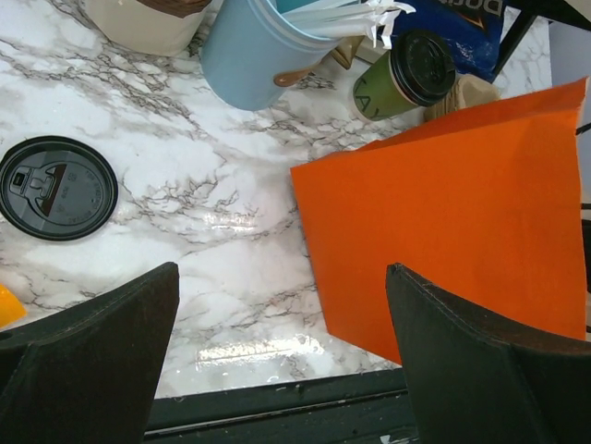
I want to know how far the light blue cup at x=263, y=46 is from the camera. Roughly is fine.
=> 32cm
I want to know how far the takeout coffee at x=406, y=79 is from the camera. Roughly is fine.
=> 40cm
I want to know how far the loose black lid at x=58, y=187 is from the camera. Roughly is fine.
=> 32cm
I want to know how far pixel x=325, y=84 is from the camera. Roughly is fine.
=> 48cm
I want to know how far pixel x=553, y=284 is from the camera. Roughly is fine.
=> 22cm
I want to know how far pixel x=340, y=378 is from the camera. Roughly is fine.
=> 46cm
